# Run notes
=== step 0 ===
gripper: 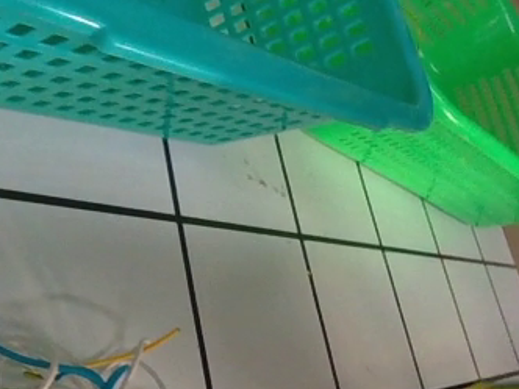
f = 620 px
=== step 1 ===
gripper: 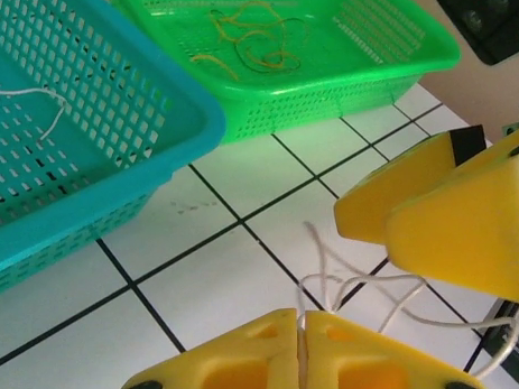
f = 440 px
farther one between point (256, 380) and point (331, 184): Point (331, 184)
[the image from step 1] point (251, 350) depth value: 7.6 centimetres
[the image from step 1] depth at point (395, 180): 18.3 centimetres
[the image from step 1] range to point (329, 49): 58.8 centimetres
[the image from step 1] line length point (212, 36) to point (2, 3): 21.5 centimetres
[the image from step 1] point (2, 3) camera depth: 36.6 centimetres
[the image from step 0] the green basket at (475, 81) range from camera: 67.6 centimetres
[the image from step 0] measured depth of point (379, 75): 29.7 centimetres
